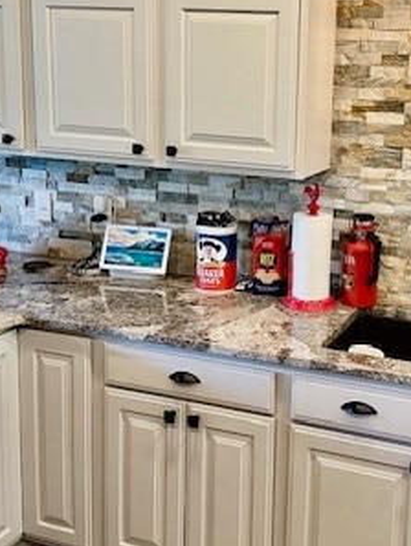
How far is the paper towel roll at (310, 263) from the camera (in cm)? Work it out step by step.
Opposite edges: (312, 215), (309, 303)
Real size ≈ 27.6 cm
Size in the image = √((312 - 309)² + (303 - 215)²) = 88 px
Focal length ≈ 810 px
Distance from the camera = focal length × real size / size in the image = 810 × 27.6 / 88 = 254.0 cm
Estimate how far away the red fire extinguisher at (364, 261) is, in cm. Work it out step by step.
Opposite edges: (362, 213), (360, 309)
Real size ≈ 30.9 cm
Size in the image = √((362 - 360)² + (309 - 213)²) = 96 px
Distance from the camera = focal length × real size / size in the image = 810 × 30.9 / 96 = 260.7 cm
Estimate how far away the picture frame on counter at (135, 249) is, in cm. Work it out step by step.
Opposite edges: (101, 246), (169, 253)
Real size ≈ 24.4 cm
Size in the image = √((169 - 101)² + (253 - 246)²) = 68 px
Distance from the camera = focal length × real size / size in the image = 810 × 24.4 / 68 = 290.6 cm
